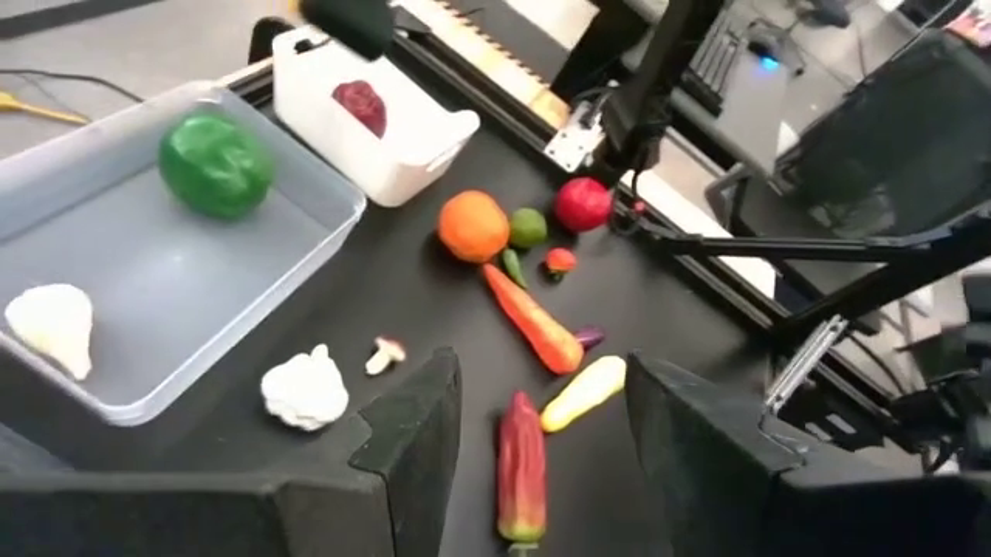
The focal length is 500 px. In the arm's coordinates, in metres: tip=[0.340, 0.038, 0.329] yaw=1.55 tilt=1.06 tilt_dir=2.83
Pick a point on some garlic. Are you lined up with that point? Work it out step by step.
Garlic: at (50, 314)
Spot straight below the gripper: below the picture
Error right in the picture ≈ -0.194 m
Error up in the picture ≈ 0.127 m
Picture right, in the arm's axes = (cos(yaw), sin(yaw)) = (cos(1.55), sin(1.55)) = (0.021, 1.000)
Picture up, in the arm's axes = (-sin(yaw), cos(yaw)) = (-1.000, 0.021)
Move = error right * picture right + error up * picture up = -0.194 * (0.021, 1.000) + 0.127 * (-1.000, 0.021) = (-0.131, -0.191) m
Goal = tip + move = (0.340, 0.038) + (-0.131, -0.191) = (0.209, -0.153) m
Distance to move = sqrt((-0.131)^2 + (-0.191)^2) = 0.232 m
Lined up (within 0.02 m)? 0.232 >= 0.02, so no
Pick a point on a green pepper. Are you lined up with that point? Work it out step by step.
Green pepper: at (214, 161)
Spot straight below the gripper: below the picture
Error right in the picture ≈ -0.142 m
Error up in the picture ≈ 0.271 m
Picture right, in the arm's axes = (cos(yaw), sin(yaw)) = (cos(1.55), sin(1.55)) = (0.021, 1.000)
Picture up, in the arm's axes = (-sin(yaw), cos(yaw)) = (-1.000, 0.021)
Move = error right * picture right + error up * picture up = -0.142 * (0.021, 1.000) + 0.271 * (-1.000, 0.021) = (-0.274, -0.136) m
Goal = tip + move = (0.340, 0.038) + (-0.274, -0.136) = (0.066, -0.098) m
Distance to move = sqrt((-0.274)^2 + (-0.136)^2) = 0.306 m
Lined up (within 0.02 m)? 0.306 >= 0.02, so no
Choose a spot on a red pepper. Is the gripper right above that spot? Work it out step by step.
Red pepper: at (521, 433)
Spot straight below the gripper: below the picture
Error right in the picture ≈ 0.161 m
Error up in the picture ≈ 0.107 m
Picture right, in the arm's axes = (cos(yaw), sin(yaw)) = (cos(1.55), sin(1.55)) = (0.021, 1.000)
Picture up, in the arm's axes = (-sin(yaw), cos(yaw)) = (-1.000, 0.021)
Move = error right * picture right + error up * picture up = 0.161 * (0.021, 1.000) + 0.107 * (-1.000, 0.021) = (-0.104, 0.163) m
Goal = tip + move = (0.340, 0.038) + (-0.104, 0.163) = (0.236, 0.201) m
Distance to move = sqrt((-0.104)^2 + 0.163^2) = 0.193 m
Lined up (within 0.02 m)? 0.193 >= 0.02, so no
